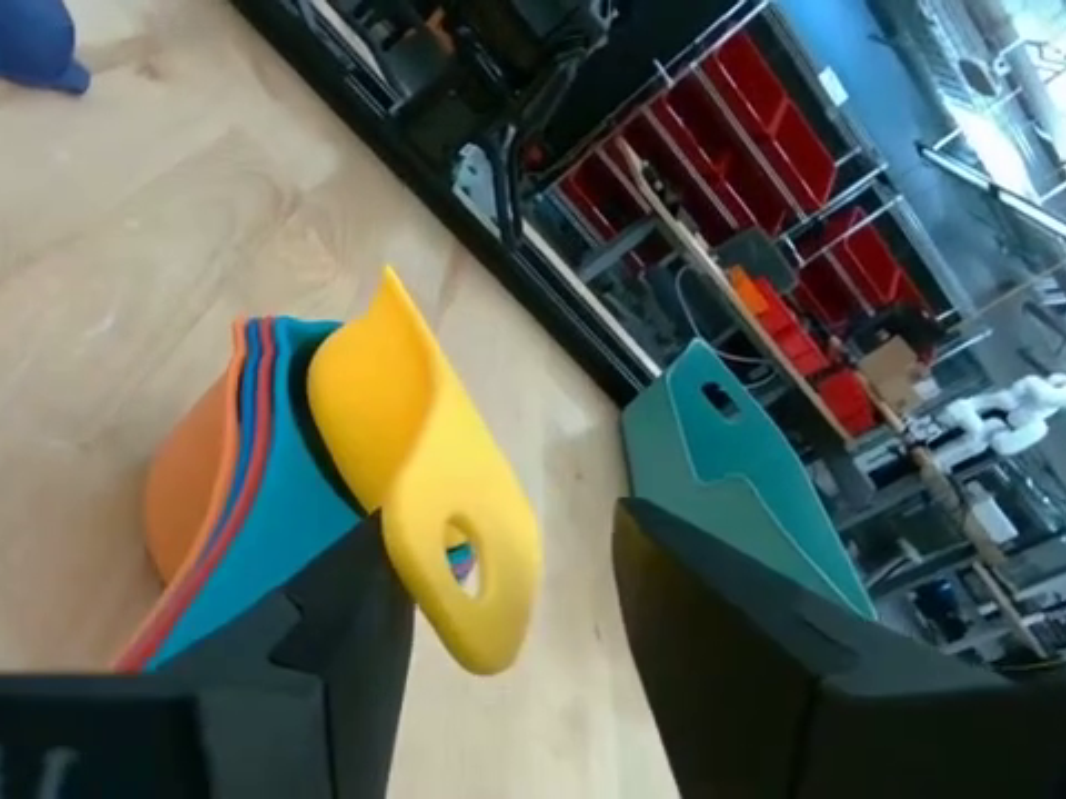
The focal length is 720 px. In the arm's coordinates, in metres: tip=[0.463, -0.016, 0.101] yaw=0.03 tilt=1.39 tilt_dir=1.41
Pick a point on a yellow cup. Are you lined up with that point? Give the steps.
Yellow cup: at (420, 480)
Going straight down, the gripper lands at: (494, 538)
Gap right in the picture ≈ -0.016 m
Gap up in the picture ≈ -0.002 m
Picture right, in the arm's axes = (cos(yaw), sin(yaw)) = (cos(0.03), sin(0.03)) = (1.000, 0.030)
Picture up, in the arm's axes = (-sin(yaw), cos(yaw)) = (-0.030, 1.000)
Move = gap right × picture right + gap up × picture up = -0.016 × (1.000, 0.030) + (-0.002) × (-0.030, 1.000) = (-0.016, -0.002) m
Target = tip + move = (0.463, -0.016) + (-0.016, -0.002) = (0.447, -0.018) m
Distance to move = √((-0.016)² + (-0.002)²) = 0.016 m
Lined up (within 0.02 m)? 0.016 < 0.02, so yes
